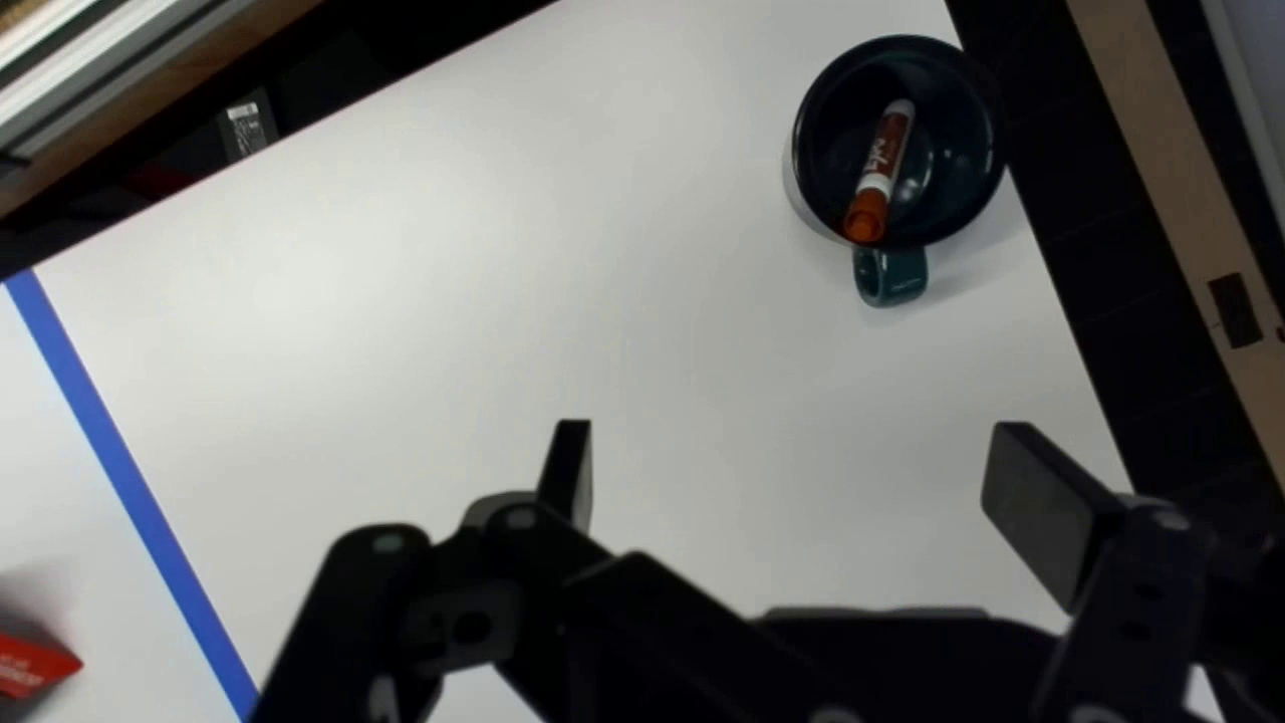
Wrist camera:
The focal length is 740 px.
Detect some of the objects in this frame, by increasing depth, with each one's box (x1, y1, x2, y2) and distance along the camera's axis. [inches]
orange marker: [843, 99, 915, 244], 13.8 in
dark green mug: [787, 35, 1005, 306], 15.9 in
red package: [0, 634, 82, 699], 20.5 in

